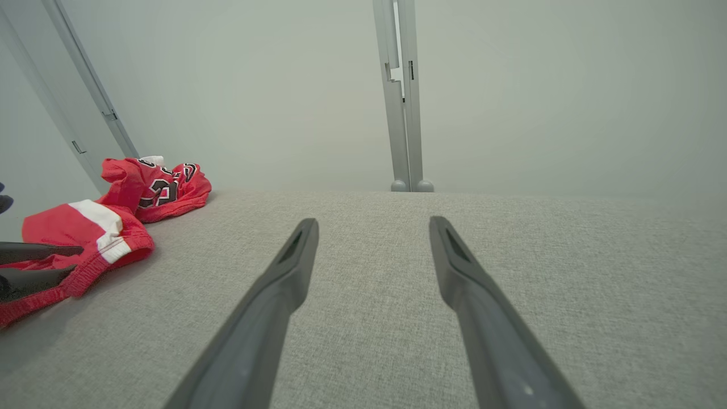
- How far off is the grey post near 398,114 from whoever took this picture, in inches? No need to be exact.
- 24 inches
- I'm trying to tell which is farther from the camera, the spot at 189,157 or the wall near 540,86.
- the spot at 189,157
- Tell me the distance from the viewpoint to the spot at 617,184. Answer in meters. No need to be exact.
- 0.53 meters
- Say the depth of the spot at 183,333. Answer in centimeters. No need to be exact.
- 21 centimeters
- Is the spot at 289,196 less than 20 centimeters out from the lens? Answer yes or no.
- no
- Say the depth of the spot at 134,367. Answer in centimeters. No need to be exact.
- 19 centimeters
